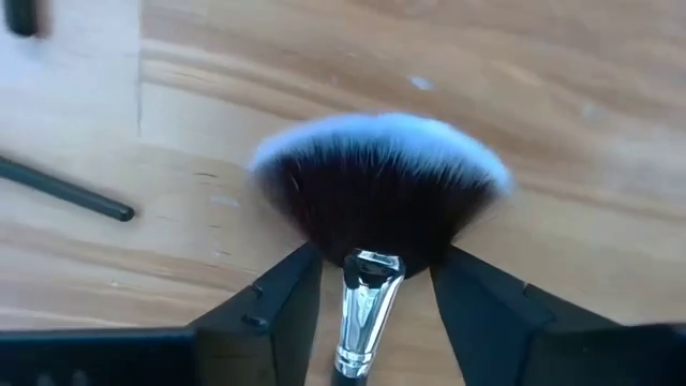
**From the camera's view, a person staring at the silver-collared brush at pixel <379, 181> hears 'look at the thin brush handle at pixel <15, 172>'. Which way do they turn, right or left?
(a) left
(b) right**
a

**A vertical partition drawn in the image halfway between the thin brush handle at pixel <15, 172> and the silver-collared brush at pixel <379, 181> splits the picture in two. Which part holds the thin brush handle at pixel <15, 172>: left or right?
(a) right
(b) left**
b

